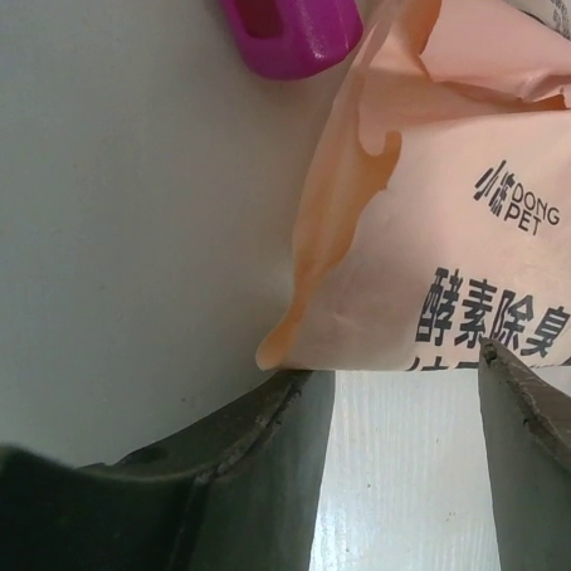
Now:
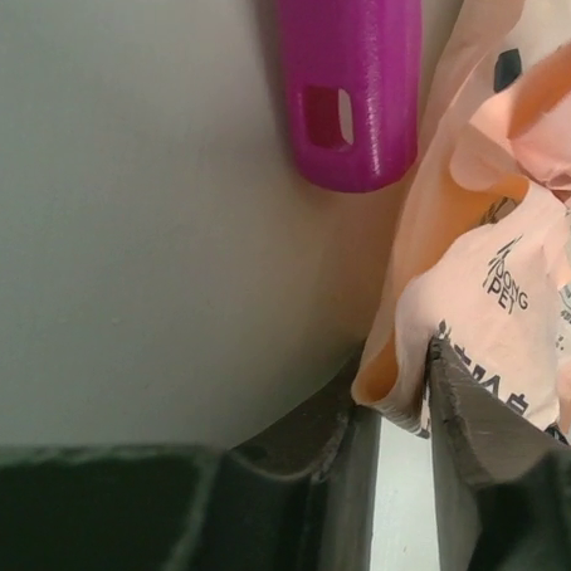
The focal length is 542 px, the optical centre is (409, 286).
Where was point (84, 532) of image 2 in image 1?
on the gripper
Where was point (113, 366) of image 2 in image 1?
[56, 286]
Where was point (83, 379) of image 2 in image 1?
[27, 298]
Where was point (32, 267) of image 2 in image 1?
out of view
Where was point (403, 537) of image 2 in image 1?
[429, 435]
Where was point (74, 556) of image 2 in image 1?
on the gripper
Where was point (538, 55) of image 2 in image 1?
out of view
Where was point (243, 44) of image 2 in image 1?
out of view
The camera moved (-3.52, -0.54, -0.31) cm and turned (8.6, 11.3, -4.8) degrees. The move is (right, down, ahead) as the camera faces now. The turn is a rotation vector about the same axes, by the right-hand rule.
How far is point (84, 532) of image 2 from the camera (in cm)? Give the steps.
Match in image 1: it moves with the camera, so can't triangulate
Estimated depth ≈ 3.1 cm
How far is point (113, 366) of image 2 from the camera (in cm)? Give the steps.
Match in image 1: (56, 286)
Lens distortion: small
Without the rotation = (56, 286) rotated by (-8.6, -11.3, 4.8) degrees = (-127, 335)
Parallax in x = -127 - 113 = -240 px
Pixels from centre = -127 - 409 = -536 px
Depth = (focal length · move right - pixels from centre · move ahead) / parallax = (542 · (-3.52) - (-536) · (-0.31)) / (-240) = (-1907.84 - 166.16) / (-240) = -2074 / (-240) = 8.6 cm
